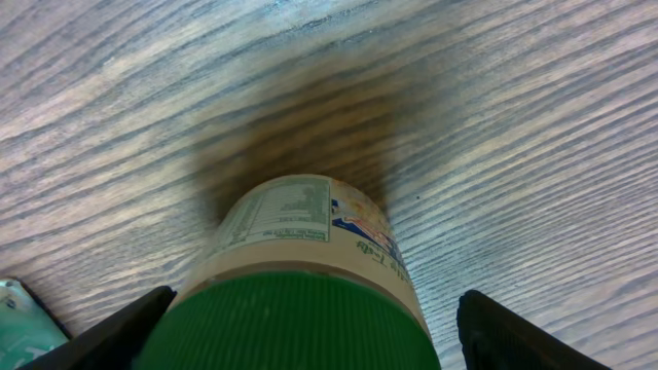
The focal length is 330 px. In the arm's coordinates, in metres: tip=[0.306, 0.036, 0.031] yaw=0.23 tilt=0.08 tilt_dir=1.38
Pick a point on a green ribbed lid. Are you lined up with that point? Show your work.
Green ribbed lid: at (299, 309)
Where the gripper would land: (323, 236)
Offset right in the picture ≈ -0.005 m
Offset up in the picture ≈ 0.022 m, after correcting for the viewing angle (in raw pixels, the point is below the landing spot)
Picture right, in the arm's axes = (cos(yaw), sin(yaw)) = (cos(0.23), sin(0.23)) = (0.974, 0.228)
Picture up, in the arm's axes = (-sin(yaw), cos(yaw)) = (-0.228, 0.974)
Move = offset right * picture right + offset up * picture up = -0.005 * (0.974, 0.228) + 0.022 * (-0.228, 0.974) = (-0.010, 0.020) m
Target = tip + move = (0.306, 0.036) + (-0.010, 0.020) = (0.296, 0.056) m
Distance to move = sqrt((-0.010)^2 + 0.020^2) = 0.022 m
Lined up (within 0.02 m)? 0.022 >= 0.02, so no
